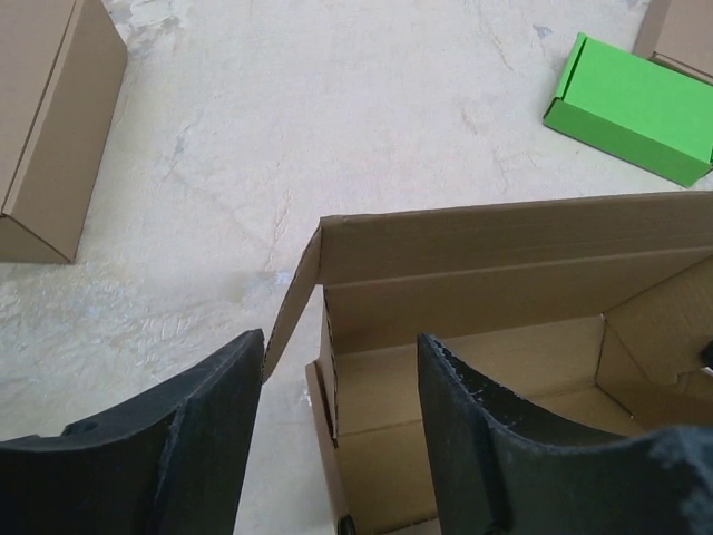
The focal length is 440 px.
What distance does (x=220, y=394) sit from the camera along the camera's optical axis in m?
0.10

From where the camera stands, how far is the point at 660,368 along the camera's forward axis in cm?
21.6

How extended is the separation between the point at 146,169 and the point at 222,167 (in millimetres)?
53

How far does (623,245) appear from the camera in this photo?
0.17 metres

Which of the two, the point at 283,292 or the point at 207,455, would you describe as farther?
the point at 283,292

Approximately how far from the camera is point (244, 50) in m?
0.36

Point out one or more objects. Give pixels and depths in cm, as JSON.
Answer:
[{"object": "paper box", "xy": [490, 290], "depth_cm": 18.3}]

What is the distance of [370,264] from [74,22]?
27.4 cm

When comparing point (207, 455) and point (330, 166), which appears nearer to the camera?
point (207, 455)

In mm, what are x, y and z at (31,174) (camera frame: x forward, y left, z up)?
(234, 181, 53)

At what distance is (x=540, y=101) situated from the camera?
1.180 feet

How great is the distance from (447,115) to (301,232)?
155mm

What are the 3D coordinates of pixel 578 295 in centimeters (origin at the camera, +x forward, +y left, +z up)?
(21.1, -10.5, -1.2)

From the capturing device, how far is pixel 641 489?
3.8cm

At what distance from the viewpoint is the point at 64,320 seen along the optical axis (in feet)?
0.86

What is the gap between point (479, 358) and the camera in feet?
0.80

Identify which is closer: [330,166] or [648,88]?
[330,166]

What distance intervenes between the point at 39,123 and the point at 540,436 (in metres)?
0.29
